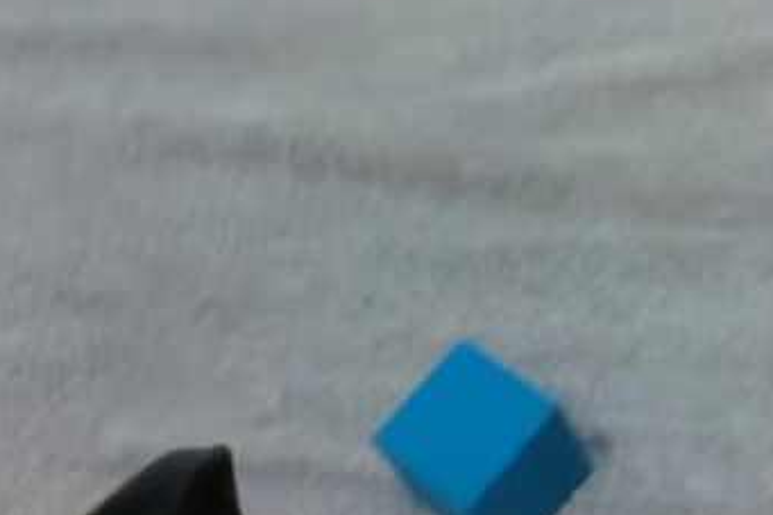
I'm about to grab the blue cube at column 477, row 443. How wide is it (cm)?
5.1 cm
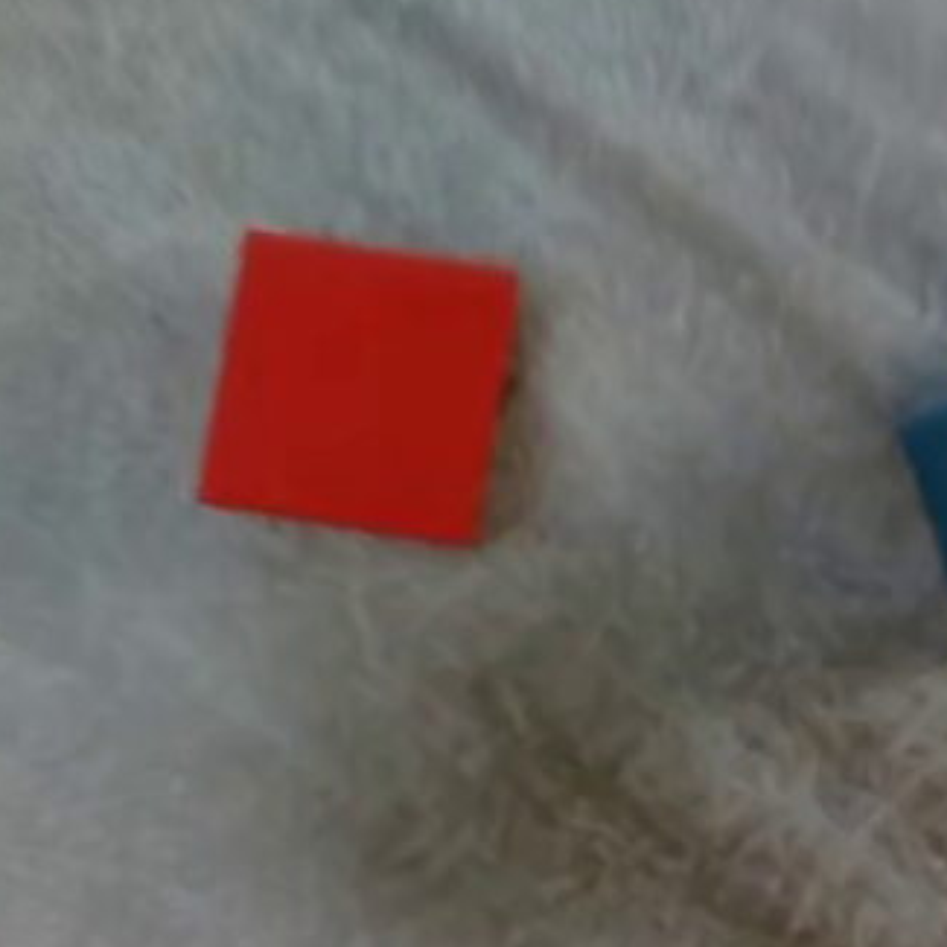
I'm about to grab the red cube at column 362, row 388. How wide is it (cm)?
3.7 cm
